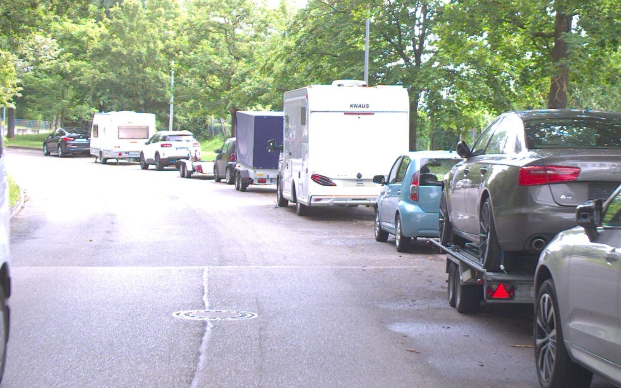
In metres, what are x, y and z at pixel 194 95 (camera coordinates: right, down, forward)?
(-5.29, -4.46, 65.90)

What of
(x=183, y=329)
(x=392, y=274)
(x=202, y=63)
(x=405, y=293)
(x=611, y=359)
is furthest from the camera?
(x=202, y=63)

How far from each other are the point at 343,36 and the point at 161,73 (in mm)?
36730

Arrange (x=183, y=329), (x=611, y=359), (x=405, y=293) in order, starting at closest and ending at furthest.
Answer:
(x=611, y=359), (x=183, y=329), (x=405, y=293)

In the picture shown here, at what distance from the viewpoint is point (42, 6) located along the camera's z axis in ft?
88.1

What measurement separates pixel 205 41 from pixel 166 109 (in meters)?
15.0

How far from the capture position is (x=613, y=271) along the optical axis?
25.0 ft

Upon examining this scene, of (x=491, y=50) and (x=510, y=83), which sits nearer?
(x=491, y=50)

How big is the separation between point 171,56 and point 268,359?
223ft

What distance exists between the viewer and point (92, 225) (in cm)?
2757

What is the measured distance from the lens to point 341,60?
1718 inches

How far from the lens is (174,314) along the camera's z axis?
13174 millimetres

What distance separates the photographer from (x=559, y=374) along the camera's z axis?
8.89m

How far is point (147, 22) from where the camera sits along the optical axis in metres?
78.4

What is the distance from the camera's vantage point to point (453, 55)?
39.8m

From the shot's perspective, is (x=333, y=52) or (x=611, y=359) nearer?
(x=611, y=359)

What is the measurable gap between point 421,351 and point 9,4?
16338 millimetres

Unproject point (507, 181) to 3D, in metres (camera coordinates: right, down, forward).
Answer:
(1.60, -0.10, 11.68)

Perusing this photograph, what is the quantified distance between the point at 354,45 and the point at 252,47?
2480 cm

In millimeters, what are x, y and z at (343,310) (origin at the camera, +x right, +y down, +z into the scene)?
(324, 1115, 13920)

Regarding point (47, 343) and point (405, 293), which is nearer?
point (47, 343)

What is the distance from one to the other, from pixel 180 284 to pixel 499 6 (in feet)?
64.6

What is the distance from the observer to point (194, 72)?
6756cm
